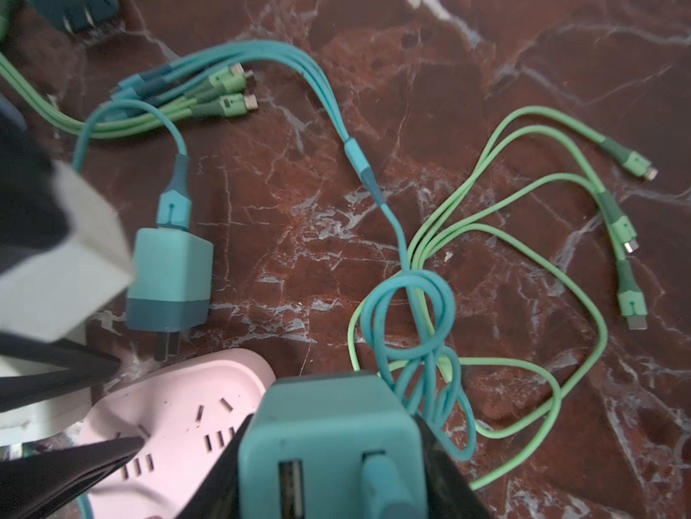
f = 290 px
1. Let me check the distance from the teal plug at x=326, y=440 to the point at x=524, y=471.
7.3 in
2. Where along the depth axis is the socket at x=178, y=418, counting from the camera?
5.6 in
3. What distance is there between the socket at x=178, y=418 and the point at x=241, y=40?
8.3 in
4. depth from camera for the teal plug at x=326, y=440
2.5 in
